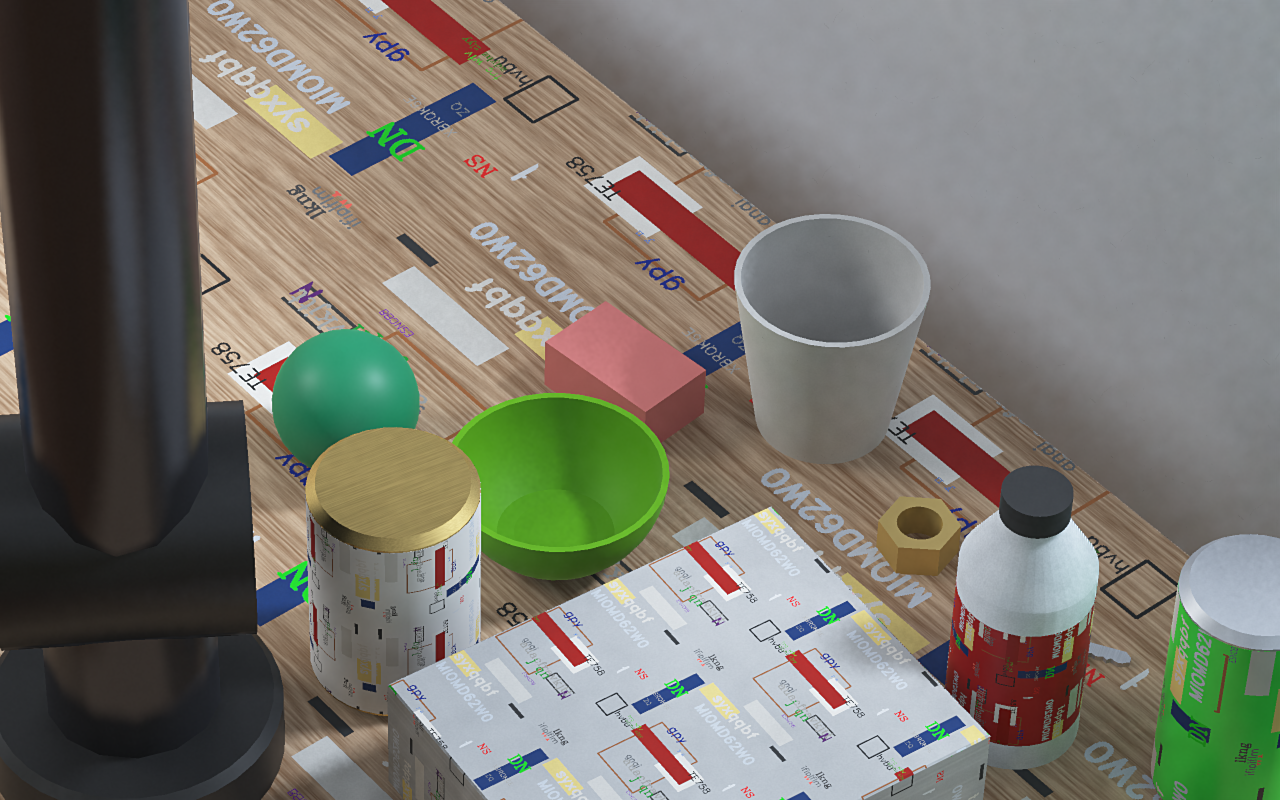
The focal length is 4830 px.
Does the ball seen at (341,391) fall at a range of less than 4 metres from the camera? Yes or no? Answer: yes
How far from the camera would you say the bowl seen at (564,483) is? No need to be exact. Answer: about 2.2 metres
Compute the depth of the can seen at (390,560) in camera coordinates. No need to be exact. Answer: about 2.0 metres
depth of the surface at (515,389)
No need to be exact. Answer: about 2.2 metres
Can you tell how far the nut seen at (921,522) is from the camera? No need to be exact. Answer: about 2.2 metres
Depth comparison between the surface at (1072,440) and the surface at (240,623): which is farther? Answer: the surface at (1072,440)
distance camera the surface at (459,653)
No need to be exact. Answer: about 2.0 metres
